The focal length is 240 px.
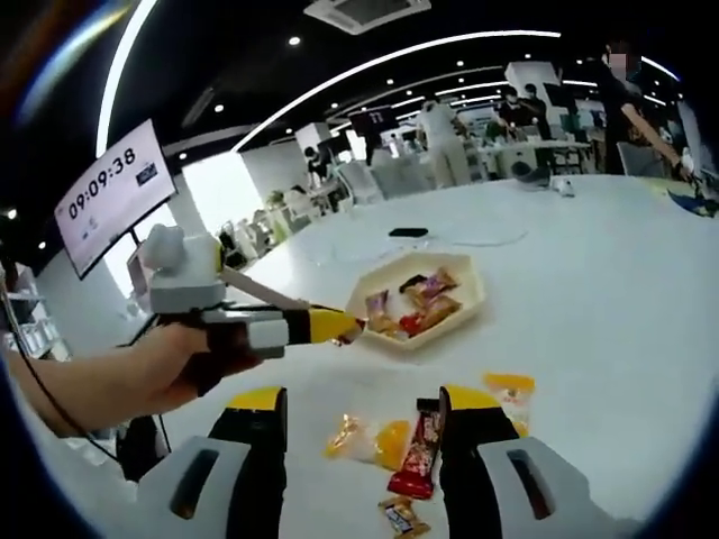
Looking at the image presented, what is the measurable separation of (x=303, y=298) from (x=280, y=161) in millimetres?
5753

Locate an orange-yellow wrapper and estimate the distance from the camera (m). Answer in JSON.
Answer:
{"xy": [367, 441], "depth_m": 0.173}

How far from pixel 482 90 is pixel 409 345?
6.685 meters

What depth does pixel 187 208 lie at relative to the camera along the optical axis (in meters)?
3.589

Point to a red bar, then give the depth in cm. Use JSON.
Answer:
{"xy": [417, 450], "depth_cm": 15.4}

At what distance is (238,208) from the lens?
176.76 inches

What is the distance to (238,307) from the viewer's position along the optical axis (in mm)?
190

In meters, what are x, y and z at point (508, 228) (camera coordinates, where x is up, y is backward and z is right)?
(0.109, -0.446, 0.318)

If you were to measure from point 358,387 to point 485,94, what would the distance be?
6.738m

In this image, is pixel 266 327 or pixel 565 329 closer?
pixel 266 327

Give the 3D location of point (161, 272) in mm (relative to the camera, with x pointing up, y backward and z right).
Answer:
(5, -138, -160)

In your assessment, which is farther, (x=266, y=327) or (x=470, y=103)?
(x=470, y=103)

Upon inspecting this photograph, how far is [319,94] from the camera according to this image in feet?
12.772

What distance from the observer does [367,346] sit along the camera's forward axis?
1.006ft

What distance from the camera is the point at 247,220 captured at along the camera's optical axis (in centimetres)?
429.0

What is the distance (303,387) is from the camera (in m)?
0.274

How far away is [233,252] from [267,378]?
7.657ft

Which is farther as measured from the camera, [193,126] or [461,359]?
[193,126]

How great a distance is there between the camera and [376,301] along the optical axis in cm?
34.7
